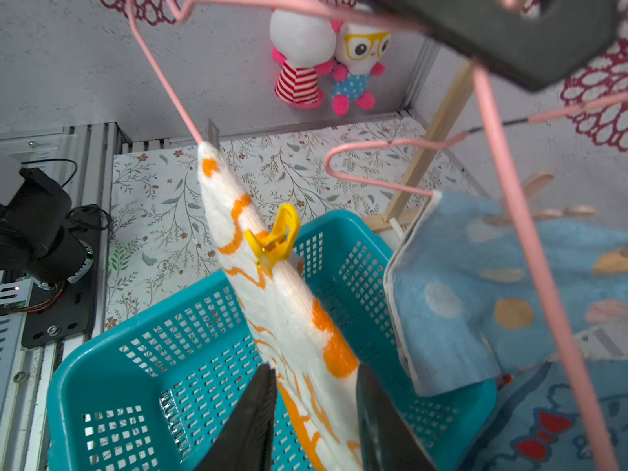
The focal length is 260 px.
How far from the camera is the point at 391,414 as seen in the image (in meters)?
0.071

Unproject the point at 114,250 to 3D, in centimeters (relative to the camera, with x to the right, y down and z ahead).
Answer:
(-30.7, 2.1, 40.7)

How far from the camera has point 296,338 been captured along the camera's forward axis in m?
0.137

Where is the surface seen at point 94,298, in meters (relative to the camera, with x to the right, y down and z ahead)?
(-0.303, 0.081, 0.364)

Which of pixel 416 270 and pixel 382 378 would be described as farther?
pixel 382 378

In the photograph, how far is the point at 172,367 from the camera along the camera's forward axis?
0.323 m

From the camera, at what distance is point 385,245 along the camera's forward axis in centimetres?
34.5

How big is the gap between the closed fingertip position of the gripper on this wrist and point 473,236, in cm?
21.5

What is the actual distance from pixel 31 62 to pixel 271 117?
16.88 inches

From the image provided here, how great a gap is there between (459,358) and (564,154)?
0.433 metres

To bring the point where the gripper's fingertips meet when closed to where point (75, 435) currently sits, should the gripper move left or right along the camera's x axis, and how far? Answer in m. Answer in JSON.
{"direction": "left", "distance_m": 0.193}

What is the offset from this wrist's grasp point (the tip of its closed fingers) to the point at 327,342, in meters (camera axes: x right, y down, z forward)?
(0.005, -0.004, 0.024)

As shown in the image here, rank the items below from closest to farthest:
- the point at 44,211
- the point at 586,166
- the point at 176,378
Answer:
the point at 44,211 → the point at 176,378 → the point at 586,166

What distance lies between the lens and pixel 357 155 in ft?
1.949

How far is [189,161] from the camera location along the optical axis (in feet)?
1.711

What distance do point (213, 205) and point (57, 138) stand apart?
585 mm

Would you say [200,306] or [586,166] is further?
[586,166]

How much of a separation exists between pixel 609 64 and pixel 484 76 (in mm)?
535

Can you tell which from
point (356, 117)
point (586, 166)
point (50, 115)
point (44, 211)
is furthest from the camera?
point (356, 117)

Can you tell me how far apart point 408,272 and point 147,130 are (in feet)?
2.024

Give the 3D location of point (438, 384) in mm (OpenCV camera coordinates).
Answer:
(126, 140, 267)

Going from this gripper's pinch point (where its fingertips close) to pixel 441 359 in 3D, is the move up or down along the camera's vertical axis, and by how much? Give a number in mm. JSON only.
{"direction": "down", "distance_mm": 71}

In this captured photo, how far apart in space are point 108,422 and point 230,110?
22.42 inches

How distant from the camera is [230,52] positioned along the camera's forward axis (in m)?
0.525

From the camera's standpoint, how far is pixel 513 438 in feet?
0.963

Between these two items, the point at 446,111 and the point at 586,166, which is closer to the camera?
the point at 446,111

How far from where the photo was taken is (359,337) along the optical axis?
1.255 feet
